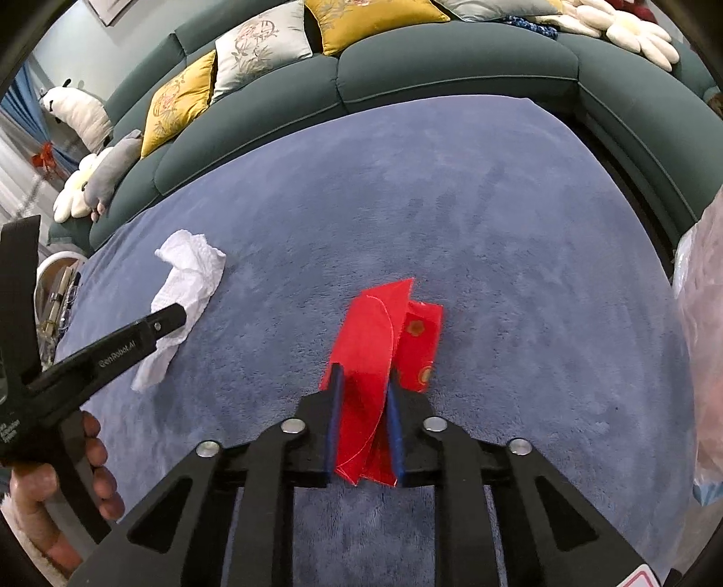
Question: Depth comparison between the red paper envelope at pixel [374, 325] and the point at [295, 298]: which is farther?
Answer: Of the red paper envelope at pixel [374, 325] and the point at [295, 298], the one farther from the camera is the point at [295, 298].

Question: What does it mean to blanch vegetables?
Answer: Boil briefly, then cool in ice water.

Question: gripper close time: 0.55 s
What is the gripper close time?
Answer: The gripper close time is 0.55 s.

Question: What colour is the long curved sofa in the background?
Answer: The sofa is dark green.

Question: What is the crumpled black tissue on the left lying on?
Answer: The tissue is white; it's on a blue-grey surface.

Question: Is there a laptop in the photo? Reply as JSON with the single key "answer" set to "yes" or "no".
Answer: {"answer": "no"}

